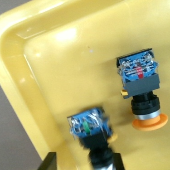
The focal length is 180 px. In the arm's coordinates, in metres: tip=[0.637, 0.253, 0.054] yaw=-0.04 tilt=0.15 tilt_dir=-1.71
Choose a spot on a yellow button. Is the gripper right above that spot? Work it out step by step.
Yellow button: at (91, 135)
Where the gripper would land: (86, 147)
Gap right in the image ≈ 0.005 m
Gap up in the image ≈ 0.013 m
Image right, in the arm's axes = (cos(yaw), sin(yaw)) = (cos(-0.04), sin(-0.04)) = (0.999, -0.040)
Image up, in the arm's axes = (-sin(yaw), cos(yaw)) = (0.040, 0.999)
Move = gap right · image right + gap up · image up = 0.005 · (0.999, -0.040) + 0.013 · (0.040, 0.999) = (0.006, 0.013) m
New position = tip + move = (0.637, 0.253) + (0.006, 0.013) = (0.643, 0.266) m
Length of the move = √(0.006² + 0.013²) = 0.014 m
Lined up (within 0.02 m)? 0.014 < 0.02, so yes
